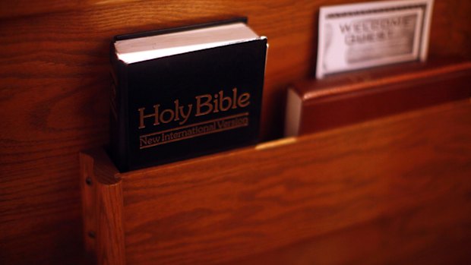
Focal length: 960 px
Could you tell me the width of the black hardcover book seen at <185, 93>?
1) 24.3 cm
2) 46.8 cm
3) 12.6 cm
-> 3) 12.6 cm
